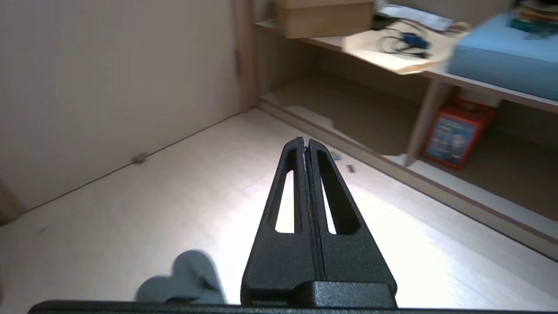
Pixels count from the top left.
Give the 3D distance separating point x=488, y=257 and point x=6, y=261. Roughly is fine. roughly 56 inches
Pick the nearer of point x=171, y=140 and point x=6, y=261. point x=6, y=261
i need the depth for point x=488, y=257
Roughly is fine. roughly 32 inches
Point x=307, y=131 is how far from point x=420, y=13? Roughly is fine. roughly 26 inches
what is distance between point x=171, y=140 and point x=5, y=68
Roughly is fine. roughly 23 inches
